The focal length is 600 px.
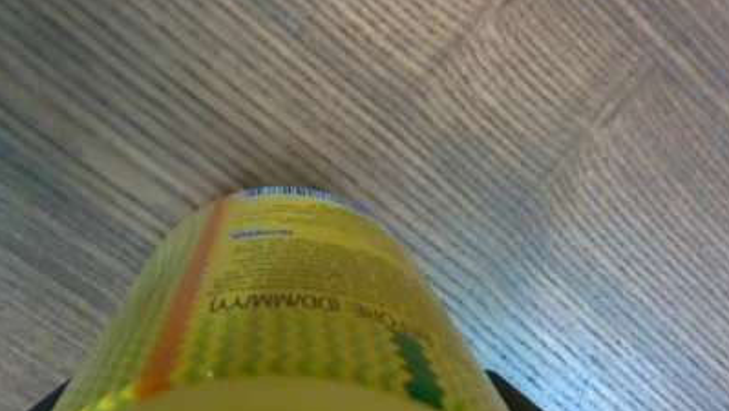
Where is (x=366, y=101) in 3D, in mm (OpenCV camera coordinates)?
(0, -22, 124)

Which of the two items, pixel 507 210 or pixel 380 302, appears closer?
pixel 380 302

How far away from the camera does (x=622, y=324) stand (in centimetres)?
15.5

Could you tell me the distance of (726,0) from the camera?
5.64 inches

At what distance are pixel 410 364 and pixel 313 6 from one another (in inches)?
3.05

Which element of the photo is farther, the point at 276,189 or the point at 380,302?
the point at 276,189

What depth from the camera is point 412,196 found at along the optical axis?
13.2 centimetres

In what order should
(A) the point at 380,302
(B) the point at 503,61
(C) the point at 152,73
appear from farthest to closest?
(B) the point at 503,61 > (C) the point at 152,73 > (A) the point at 380,302

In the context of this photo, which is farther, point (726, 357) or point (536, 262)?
point (726, 357)

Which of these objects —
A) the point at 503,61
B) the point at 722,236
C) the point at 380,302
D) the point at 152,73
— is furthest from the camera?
the point at 722,236

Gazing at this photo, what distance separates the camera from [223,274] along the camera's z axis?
0.08m

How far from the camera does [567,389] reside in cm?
15.4

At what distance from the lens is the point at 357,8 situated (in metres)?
0.12

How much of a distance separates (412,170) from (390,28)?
30mm

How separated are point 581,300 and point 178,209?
0.10 m

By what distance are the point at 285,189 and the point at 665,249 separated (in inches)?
3.75

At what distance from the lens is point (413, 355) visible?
0.229ft

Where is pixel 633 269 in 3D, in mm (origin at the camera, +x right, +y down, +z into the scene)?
(64, 15, 152)

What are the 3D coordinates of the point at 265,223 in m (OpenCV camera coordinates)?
(-0.017, 0.003, 0.100)

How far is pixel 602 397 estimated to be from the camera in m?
0.16

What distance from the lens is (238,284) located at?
3.05 inches

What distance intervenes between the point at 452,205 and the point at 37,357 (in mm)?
94

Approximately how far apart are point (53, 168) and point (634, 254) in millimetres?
133
